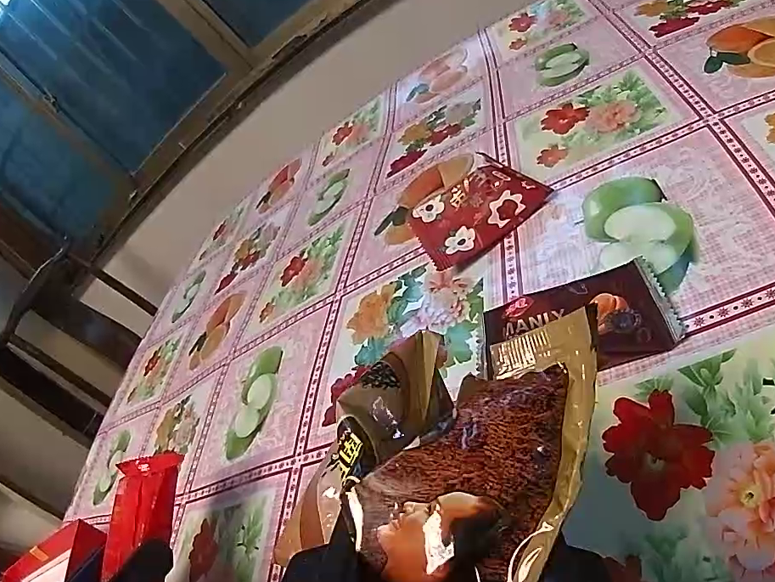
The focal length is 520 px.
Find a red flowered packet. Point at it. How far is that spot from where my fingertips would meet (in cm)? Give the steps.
Where the fingertips would meet: at (446, 513), depth ≈ 12.9 cm
Red flowered packet: at (475, 205), depth ≈ 26.3 cm
Forward = object depth - fingertip depth = 26.3 - 12.9 = 13.4 cm
Right of the fingertips ≈ 1.7 cm
Down from the fingertips ≈ -12.2 cm
Straight-line distance = sqrt(forward^2 + right^2 + down^2) = sqrt(13.4^2 + 1.7^2 + (-12.2)^2) = 18.2 cm
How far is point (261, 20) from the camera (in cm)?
113.8
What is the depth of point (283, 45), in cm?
116.1
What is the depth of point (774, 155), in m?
0.181
